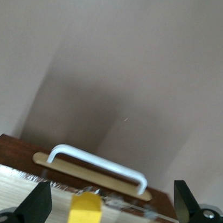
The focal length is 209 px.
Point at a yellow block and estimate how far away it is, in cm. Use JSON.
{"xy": [85, 217], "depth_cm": 32.8}
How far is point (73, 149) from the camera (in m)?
0.317
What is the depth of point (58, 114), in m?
0.442
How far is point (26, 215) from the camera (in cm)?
11.3
